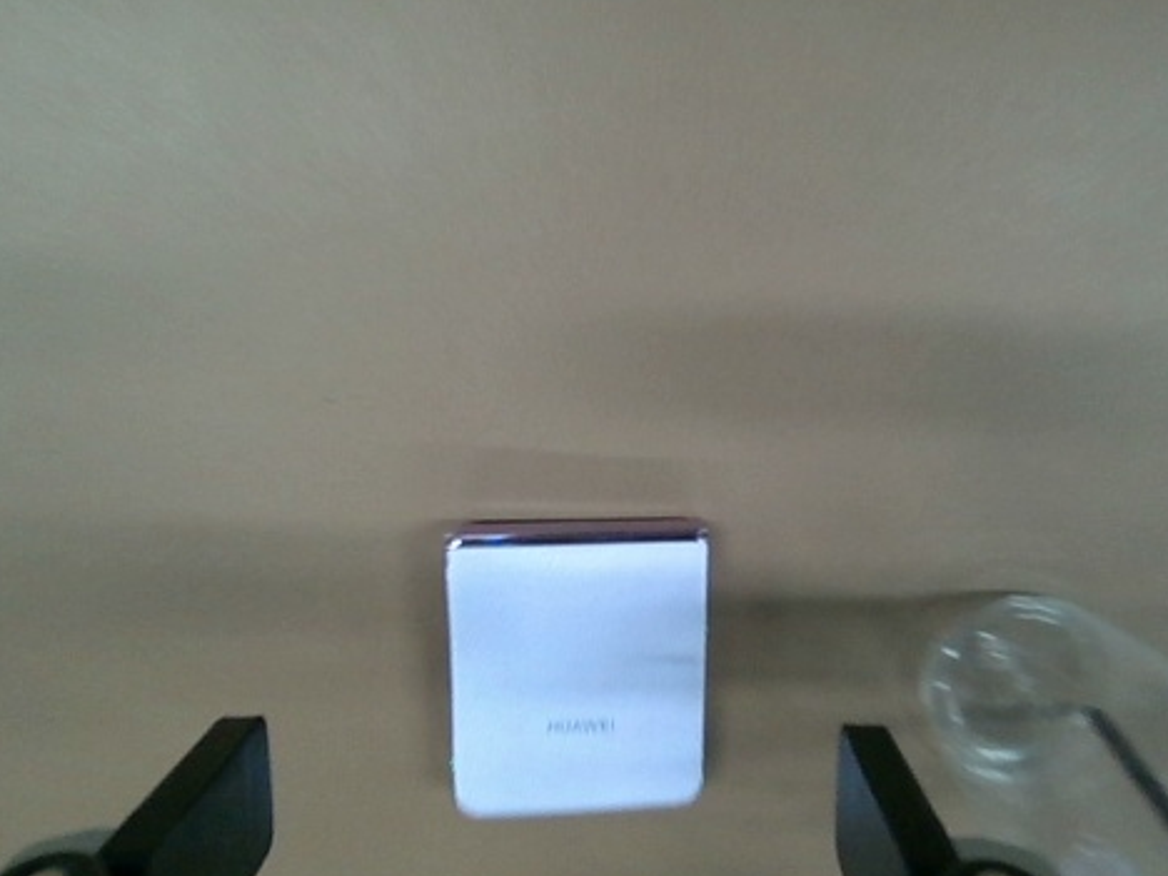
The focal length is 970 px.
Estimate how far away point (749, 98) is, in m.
0.26
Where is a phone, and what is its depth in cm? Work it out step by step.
Pixel: (580, 665)
Opposite edges: (577, 520), (577, 814)
Span in the image = 814 − 520 = 294 px
Physical span ≈ 9.0 cm
Distance from the camera = focal length × physical span / span in the image = 970 × 9.0 / 294 = 29.7 cm
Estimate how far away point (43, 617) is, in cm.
28.2
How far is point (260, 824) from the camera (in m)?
0.15
